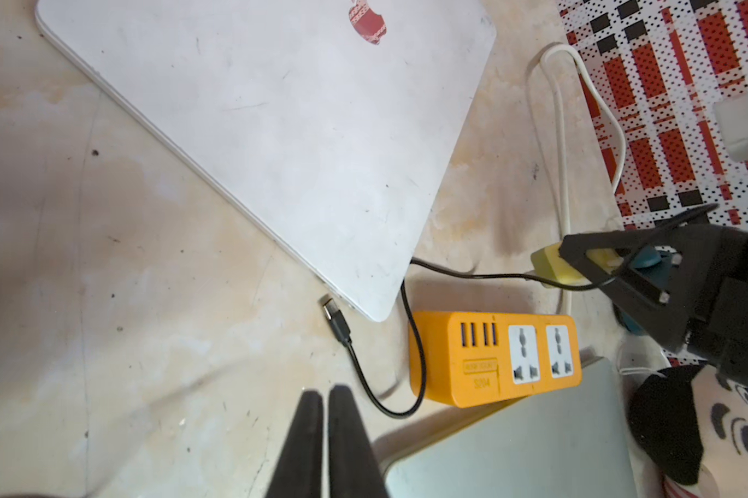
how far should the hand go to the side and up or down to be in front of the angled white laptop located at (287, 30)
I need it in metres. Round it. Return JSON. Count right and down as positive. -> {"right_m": -0.02, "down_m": -0.07}
